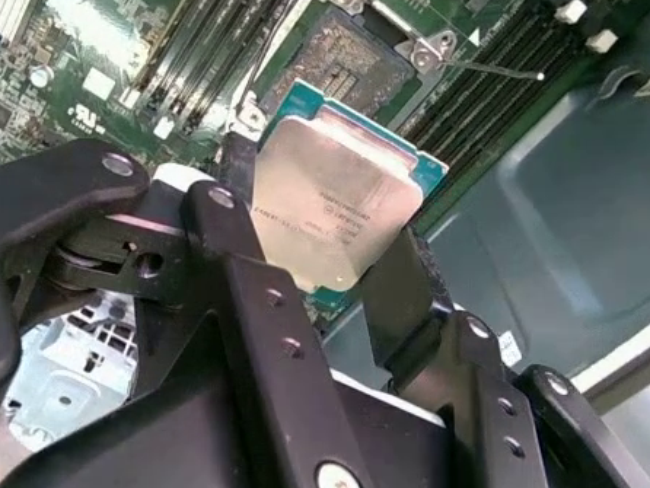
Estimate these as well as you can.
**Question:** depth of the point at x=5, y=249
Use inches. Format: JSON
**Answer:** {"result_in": 2.8}

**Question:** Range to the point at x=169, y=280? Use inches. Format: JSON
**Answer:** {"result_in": 4.1}

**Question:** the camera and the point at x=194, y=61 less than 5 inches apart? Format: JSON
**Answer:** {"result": false}

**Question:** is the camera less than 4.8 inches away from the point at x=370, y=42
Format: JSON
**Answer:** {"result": false}

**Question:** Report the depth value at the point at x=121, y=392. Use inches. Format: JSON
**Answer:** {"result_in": 10.9}

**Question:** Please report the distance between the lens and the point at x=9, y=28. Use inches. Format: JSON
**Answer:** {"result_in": 10.1}

